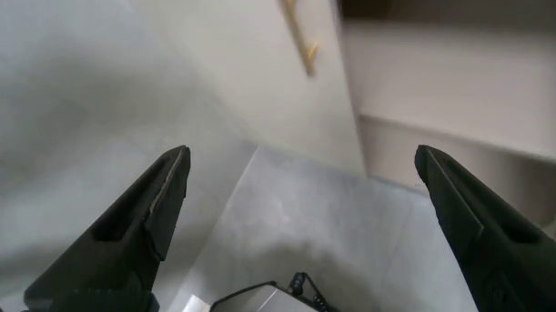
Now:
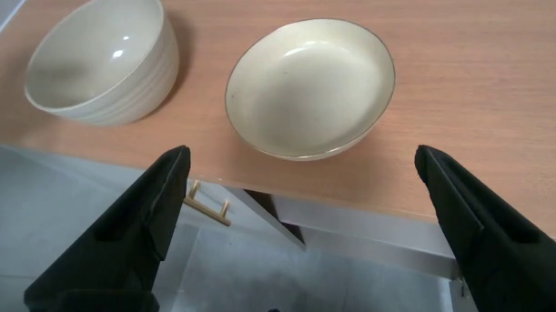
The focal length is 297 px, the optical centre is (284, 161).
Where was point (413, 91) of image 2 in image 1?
out of view
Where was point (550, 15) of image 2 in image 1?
out of view
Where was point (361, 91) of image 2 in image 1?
out of view
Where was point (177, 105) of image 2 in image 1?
out of view
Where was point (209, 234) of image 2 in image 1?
[267, 157]
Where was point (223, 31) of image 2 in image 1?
out of view
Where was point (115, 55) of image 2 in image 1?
out of view
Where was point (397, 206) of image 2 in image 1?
out of view
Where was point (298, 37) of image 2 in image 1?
out of view
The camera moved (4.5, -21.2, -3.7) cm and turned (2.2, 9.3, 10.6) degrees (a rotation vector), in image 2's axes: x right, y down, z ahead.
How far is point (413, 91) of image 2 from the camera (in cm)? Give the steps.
In image 1: out of view, so can't triangulate
Depth by eye ≈ 27.4 cm
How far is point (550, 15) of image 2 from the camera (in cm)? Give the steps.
In image 1: out of view, so can't triangulate
Depth by eye ≈ 28.1 cm
